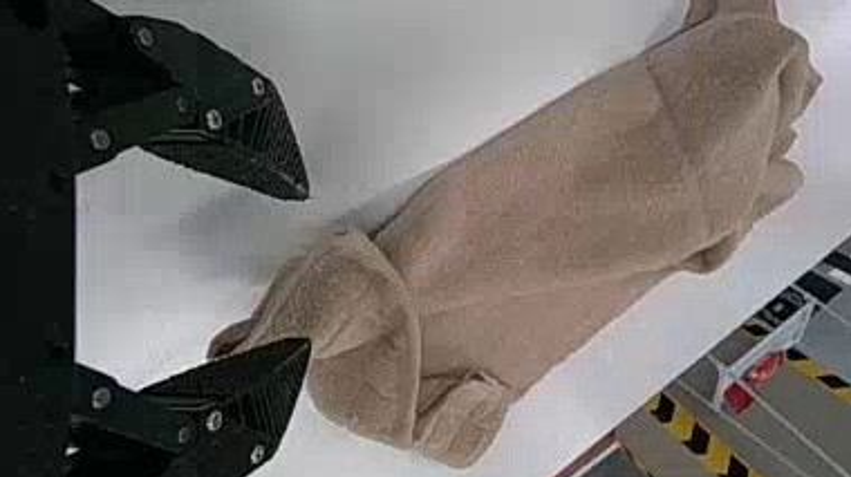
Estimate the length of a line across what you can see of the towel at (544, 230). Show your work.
Actual span ≈ 35.5 cm
Opposite edges: (321, 409), (794, 31)
Span in the image = √((794 − 321)² + (409 − 31)²) = 605 px
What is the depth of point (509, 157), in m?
0.289
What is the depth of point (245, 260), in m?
0.240
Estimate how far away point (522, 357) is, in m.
0.407
